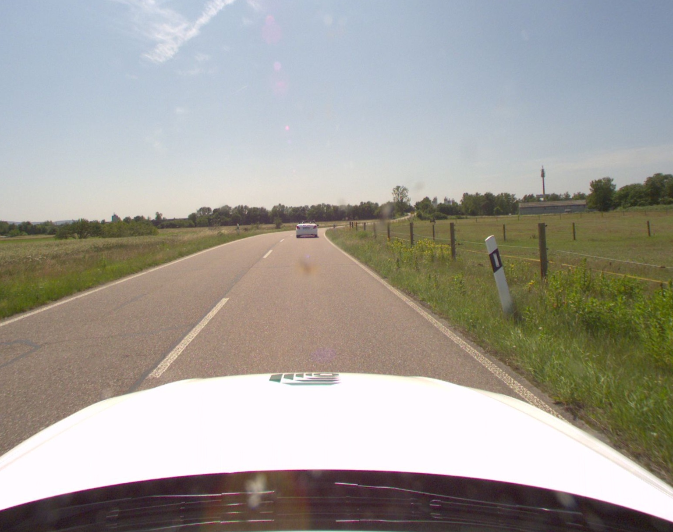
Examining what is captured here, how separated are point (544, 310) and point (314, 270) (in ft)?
23.3

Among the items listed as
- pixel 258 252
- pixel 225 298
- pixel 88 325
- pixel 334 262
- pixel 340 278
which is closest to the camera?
pixel 88 325

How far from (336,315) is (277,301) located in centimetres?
165

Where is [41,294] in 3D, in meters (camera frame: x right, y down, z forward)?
(-5.68, 0.54, 7.81)

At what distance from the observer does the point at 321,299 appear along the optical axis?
7817mm

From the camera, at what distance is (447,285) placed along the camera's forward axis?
7571 mm

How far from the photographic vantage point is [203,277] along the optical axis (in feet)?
35.3

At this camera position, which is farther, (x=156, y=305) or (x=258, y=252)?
(x=258, y=252)

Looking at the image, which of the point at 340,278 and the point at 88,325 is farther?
the point at 340,278

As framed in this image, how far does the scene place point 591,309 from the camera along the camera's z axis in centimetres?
550

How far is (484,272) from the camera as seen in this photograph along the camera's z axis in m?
10.3

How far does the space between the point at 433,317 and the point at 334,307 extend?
1652mm

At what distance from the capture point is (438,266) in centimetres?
1171

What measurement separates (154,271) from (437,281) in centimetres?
844

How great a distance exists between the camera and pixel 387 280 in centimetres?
985

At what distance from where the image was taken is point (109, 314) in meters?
6.76

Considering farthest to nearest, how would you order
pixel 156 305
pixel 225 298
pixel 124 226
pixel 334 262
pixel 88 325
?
pixel 124 226, pixel 334 262, pixel 225 298, pixel 156 305, pixel 88 325

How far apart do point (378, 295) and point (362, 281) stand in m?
1.63

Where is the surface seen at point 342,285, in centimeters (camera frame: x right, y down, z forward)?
(9, 40, 952)

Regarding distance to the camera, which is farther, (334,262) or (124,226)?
(124,226)

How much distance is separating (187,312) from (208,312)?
338 millimetres

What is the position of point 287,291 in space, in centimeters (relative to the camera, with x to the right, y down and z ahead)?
(-103, 50, 868)

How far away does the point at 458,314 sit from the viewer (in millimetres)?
6499
